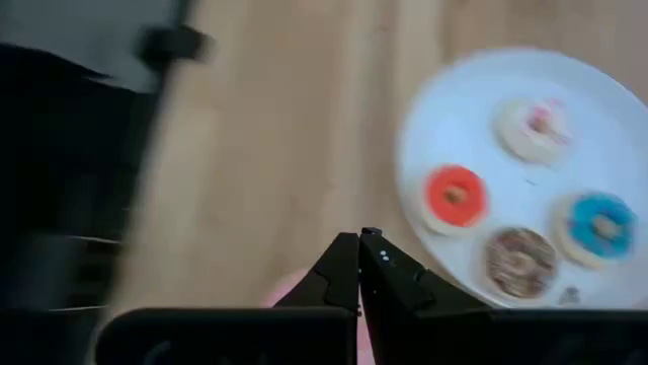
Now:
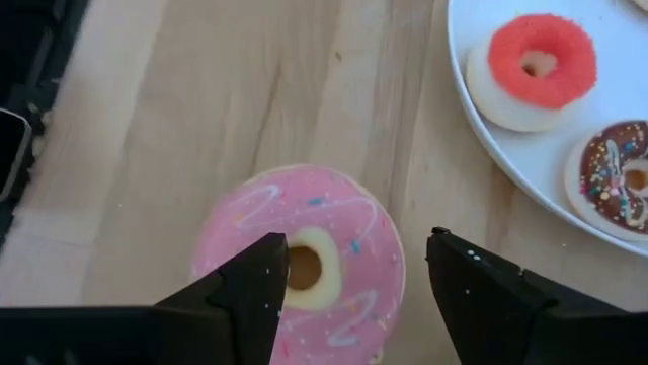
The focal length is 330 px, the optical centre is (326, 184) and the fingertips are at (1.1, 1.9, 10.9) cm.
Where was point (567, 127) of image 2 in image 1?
[475, 231]
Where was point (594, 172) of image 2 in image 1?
[492, 262]
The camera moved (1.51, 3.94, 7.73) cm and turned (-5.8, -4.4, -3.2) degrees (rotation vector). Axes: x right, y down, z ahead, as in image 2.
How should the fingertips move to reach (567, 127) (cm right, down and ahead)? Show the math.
In image 1: (475, 231)
Lens distortion: small
Corrected for the turn = (475, 231) rotated by (5.8, 4.4, 3.2) degrees = (503, 208)
Disparity in y = 208 - 127 = 81 px
Pixels from centre = 208 - 184 = 24 px
Depth = (focal length * move down - pixels from centre * move ahead) / disparity = (330 * 3.94 - 24 * 7.73) / 81 = (1300.2 - 185.52) / 81 = 1114.68 / 81 = 13.8 cm
Right of the camera = (x - centre x) * depth / focal length = (567 - 326) * 13.8 / 330 = 10.1 cm
Down from the camera = (y - centre y) * depth / focal length = (127 - 184) * 13.8 / 330 = -2.4 cm
From the fingertips = (right, down, depth) - fingertips = (10.1, -2.4, 13.8) - (1.1, 1.9, 10.9) = (9.0, -4.3, 2.9) cm
If I closed now, would that point be between the fingertips? no
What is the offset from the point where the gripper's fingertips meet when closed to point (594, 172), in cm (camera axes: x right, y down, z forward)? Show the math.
In image 1: (492, 262)
Lens distortion: small
Corrected for the turn = (492, 262) rotated by (5.8, 4.4, 3.2) degrees = (517, 240)
Disparity in x = 517 - 594 = -77 px
Pixels from centre = 517 - 326 = 191 px
Depth = (focal length * move right - pixels from centre * move ahead) / disparity = (330 * 1.51 - 191 * 7.73) / (-77) = (498.3 - 1476.43) / (-77) = -978.13 / (-77) = 12.7 cm
Right of the camera = (x - centre x) * depth / focal length = (594 - 326) * 12.7 / 330 = 10.3 cm
Down from the camera = (y - centre y) * depth / focal length = (172 - 184) * 12.7 / 330 = -0.5 cm
From the fingertips = (right, down, depth) - fingertips = (10.3, -0.5, 12.7) - (1.1, 1.9, 10.9) = (9.2, -2.4, 1.8) cm
If I closed now, would that point be between the fingertips? no
